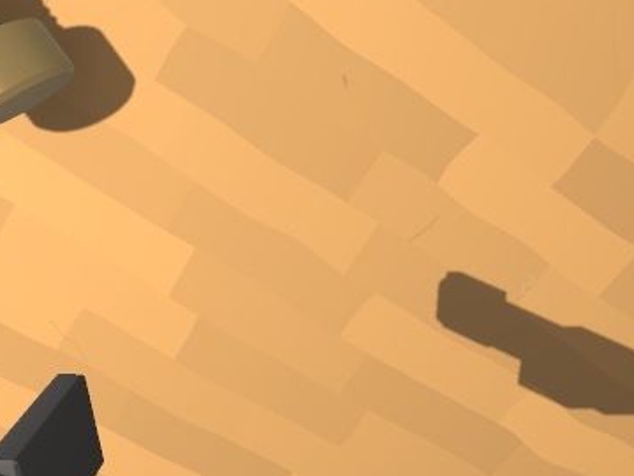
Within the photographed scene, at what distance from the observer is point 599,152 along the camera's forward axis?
0.209 m

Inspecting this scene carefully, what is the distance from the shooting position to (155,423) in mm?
269

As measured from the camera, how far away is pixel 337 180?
22.3 centimetres

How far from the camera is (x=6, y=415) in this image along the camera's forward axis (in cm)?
27.4

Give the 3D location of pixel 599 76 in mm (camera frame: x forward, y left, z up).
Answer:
(200, -98, 56)

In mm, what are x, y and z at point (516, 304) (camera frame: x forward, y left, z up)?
(232, -79, -26)

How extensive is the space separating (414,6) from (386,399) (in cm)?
15.4

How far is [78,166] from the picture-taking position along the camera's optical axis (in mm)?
231

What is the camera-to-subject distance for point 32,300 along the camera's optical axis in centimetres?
25.3

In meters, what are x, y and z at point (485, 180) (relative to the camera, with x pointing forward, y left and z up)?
(0.217, -0.062, 0.021)

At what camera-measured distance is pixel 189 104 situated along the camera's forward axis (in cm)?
21.9

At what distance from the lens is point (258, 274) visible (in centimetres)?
23.9

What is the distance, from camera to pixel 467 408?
0.251 metres
